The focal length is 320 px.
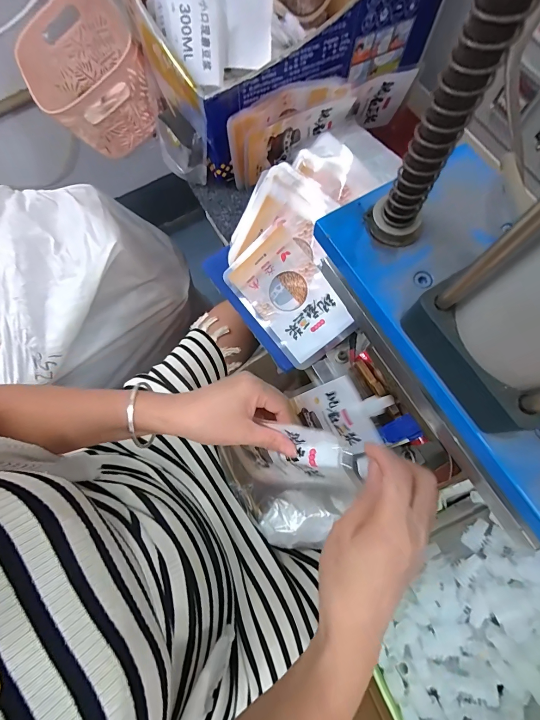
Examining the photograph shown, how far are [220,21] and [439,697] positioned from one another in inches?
30.84

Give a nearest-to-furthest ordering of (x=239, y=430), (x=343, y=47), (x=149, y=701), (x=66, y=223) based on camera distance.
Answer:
(x=149, y=701) → (x=239, y=430) → (x=343, y=47) → (x=66, y=223)

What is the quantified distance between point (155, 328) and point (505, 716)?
0.740 meters

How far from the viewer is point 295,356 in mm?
404

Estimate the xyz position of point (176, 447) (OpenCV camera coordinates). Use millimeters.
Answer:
(-138, 129, 474)

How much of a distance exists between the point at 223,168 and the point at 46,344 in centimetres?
39.4

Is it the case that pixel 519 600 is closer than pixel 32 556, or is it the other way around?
pixel 32 556

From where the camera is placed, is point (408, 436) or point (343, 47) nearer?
point (408, 436)

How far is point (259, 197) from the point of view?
40.7cm

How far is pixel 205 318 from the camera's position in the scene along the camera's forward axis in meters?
0.590

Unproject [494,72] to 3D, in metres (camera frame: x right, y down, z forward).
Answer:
(0.081, -0.104, 0.116)

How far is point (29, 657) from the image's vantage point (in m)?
0.164

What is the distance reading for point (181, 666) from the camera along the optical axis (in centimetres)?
29.2

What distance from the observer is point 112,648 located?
18.2 cm

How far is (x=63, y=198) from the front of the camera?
544 millimetres

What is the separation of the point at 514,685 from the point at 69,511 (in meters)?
0.399

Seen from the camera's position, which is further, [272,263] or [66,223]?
[66,223]

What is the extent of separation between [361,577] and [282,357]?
0.822ft

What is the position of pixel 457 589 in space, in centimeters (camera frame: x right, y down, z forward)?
(18.9, 23.2, 32.5)

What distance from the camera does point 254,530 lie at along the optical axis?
18.07 inches

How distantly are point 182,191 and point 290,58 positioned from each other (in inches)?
33.55

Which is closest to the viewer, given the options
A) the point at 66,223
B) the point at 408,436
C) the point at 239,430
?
the point at 239,430

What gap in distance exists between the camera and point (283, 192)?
1.321ft
